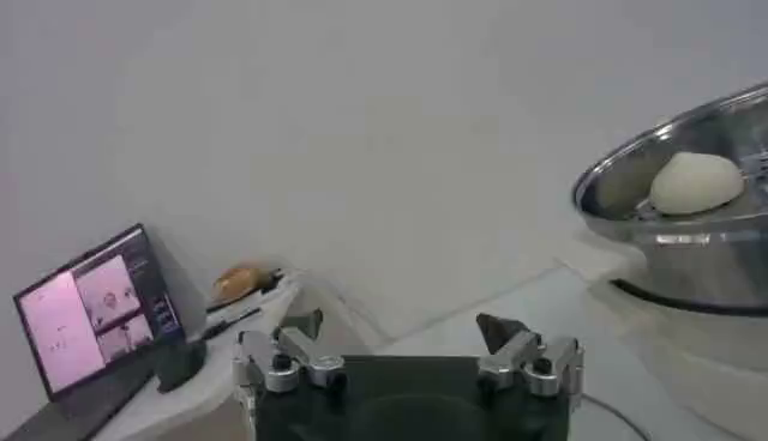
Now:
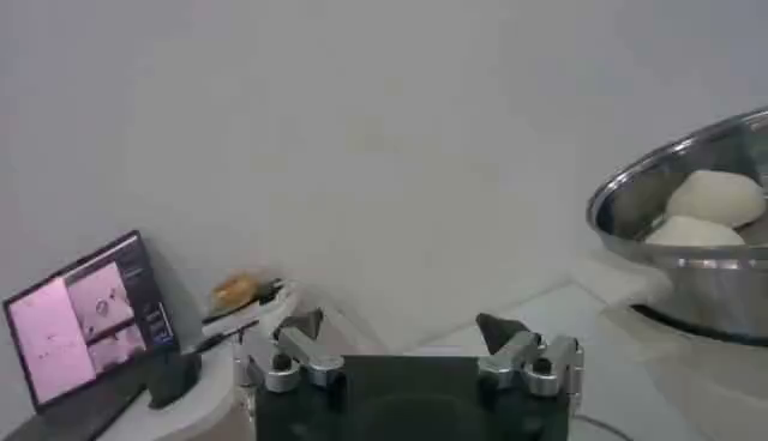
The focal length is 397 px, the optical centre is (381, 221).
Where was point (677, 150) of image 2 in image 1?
[658, 135]
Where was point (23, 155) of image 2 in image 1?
[27, 151]
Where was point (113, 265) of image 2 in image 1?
[119, 258]
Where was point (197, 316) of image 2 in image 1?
[201, 305]
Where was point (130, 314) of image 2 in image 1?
[136, 305]
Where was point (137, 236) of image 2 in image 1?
[141, 229]
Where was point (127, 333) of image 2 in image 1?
[135, 323]
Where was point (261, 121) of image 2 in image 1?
[258, 114]
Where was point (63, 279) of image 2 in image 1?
[70, 273]
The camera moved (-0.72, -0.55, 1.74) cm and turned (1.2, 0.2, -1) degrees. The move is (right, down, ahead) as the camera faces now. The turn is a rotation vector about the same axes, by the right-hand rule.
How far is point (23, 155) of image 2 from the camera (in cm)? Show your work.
Same point in image 1: (27, 151)
Lens distortion: small
With the camera's turn undone = (27, 151) rotated by (-1.2, -0.2, 1) degrees = (27, 153)
Disparity in x = 27 - 23 = 4 px, too small to triangulate
Depth ≈ 75.0 cm
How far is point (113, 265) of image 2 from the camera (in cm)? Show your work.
Same point in image 1: (119, 258)
Lens distortion: small
With the camera's turn undone = (119, 258) rotated by (-1.2, -0.2, 1) degrees = (116, 262)
Disparity in x = 116 - 113 = 3 px, too small to triangulate
Depth ≈ 75.8 cm
